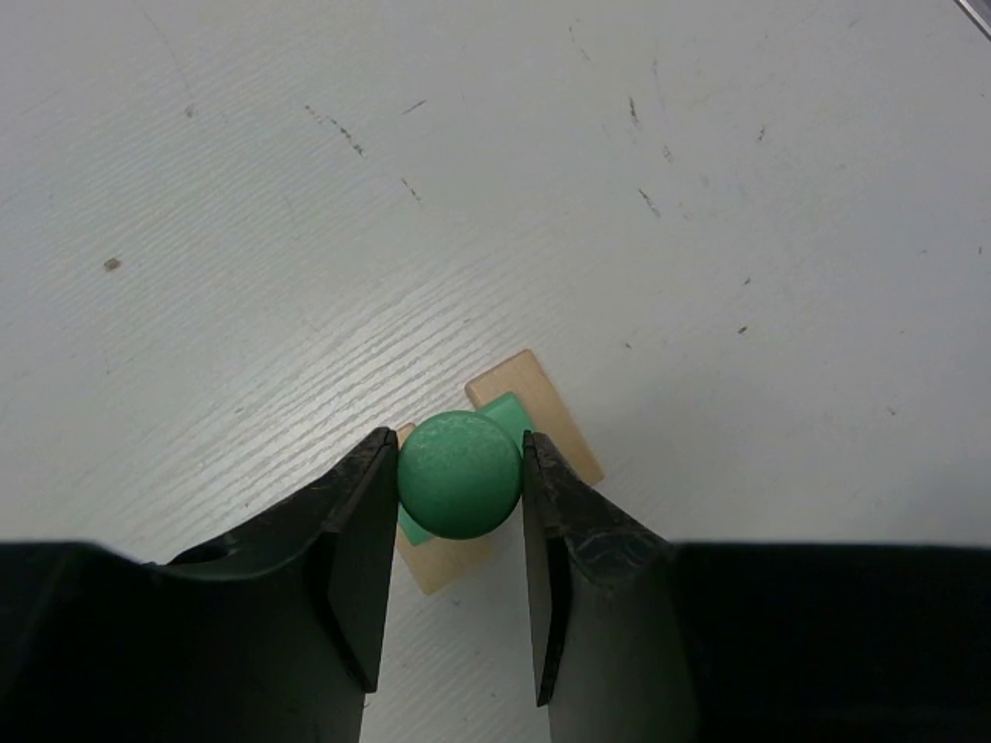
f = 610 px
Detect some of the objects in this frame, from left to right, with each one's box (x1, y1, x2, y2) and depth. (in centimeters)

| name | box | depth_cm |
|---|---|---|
| wooden block | [395, 424, 492, 594] | 22.9 |
| wooden block | [466, 350, 604, 484] | 24.0 |

